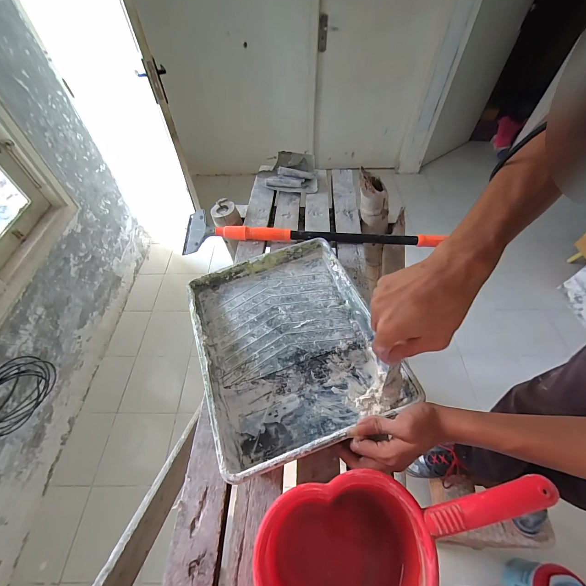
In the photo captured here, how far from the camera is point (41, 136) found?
1.233 metres

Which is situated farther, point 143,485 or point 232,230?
point 143,485

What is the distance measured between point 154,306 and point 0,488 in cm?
100.6

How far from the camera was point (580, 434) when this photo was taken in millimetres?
281

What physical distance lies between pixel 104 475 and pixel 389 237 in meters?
1.555

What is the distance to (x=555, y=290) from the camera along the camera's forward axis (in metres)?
1.784

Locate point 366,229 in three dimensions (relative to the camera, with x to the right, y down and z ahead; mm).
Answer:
(194, -170, 756)

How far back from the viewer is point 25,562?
108.0 cm

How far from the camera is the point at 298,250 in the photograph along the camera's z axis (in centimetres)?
56.2

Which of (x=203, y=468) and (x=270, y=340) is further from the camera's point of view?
(x=270, y=340)

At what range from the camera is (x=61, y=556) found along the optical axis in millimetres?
1103

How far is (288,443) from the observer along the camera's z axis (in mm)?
417

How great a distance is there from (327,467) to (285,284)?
304 mm

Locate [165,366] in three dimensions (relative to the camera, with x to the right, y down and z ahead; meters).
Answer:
(-0.729, 0.415, 1.614)

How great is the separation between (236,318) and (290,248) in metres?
0.170

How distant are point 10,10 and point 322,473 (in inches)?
76.47

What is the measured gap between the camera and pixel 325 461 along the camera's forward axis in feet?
1.347

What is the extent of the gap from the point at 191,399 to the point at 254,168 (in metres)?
2.095

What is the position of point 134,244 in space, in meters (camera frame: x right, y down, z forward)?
(-1.080, -0.333, 1.919)

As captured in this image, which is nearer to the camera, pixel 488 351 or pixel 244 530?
pixel 244 530

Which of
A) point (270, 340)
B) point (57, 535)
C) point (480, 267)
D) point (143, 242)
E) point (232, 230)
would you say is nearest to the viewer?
point (480, 267)

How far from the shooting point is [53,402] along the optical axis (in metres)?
1.308

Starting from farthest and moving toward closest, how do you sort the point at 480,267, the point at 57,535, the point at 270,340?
the point at 57,535
the point at 270,340
the point at 480,267
